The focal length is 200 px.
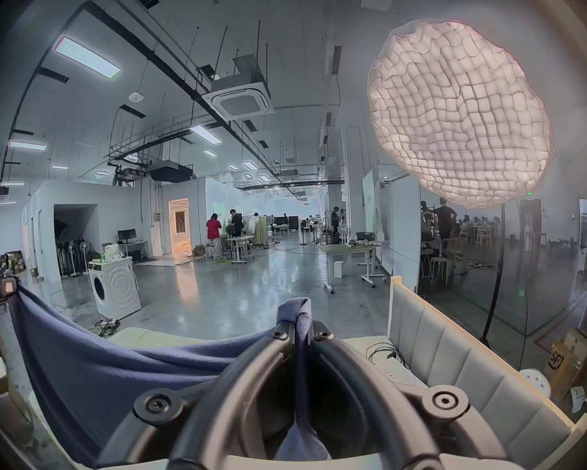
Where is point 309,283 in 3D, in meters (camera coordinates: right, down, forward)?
(0.295, 0.916, 3.672)

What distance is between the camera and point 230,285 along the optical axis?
147.42 inches

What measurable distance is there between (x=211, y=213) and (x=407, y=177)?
6684mm

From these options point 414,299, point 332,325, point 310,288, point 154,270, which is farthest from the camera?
point 154,270

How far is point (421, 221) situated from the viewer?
2.255 metres

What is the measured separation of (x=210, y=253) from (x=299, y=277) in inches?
153.08

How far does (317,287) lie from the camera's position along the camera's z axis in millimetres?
3423

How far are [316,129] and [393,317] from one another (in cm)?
761.2

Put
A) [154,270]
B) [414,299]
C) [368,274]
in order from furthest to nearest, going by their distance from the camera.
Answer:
[154,270]
[368,274]
[414,299]

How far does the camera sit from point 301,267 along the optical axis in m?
4.929

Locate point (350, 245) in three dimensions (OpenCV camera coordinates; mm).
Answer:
(994, 174, 3359)

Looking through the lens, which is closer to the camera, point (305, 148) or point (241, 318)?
point (241, 318)

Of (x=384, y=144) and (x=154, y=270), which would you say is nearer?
(x=384, y=144)

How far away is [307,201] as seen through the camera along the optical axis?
7460 mm

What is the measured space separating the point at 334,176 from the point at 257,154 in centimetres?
309.6

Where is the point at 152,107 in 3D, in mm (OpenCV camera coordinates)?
(-4298, -3890, 4246)

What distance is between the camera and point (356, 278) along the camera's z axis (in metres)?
3.714

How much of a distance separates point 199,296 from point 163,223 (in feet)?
18.088

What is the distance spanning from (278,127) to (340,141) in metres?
2.402

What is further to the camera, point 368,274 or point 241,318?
point 368,274

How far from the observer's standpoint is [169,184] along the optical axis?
277.60 inches

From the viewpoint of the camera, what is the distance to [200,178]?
7.061 metres

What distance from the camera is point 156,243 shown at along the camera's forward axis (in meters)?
6.777
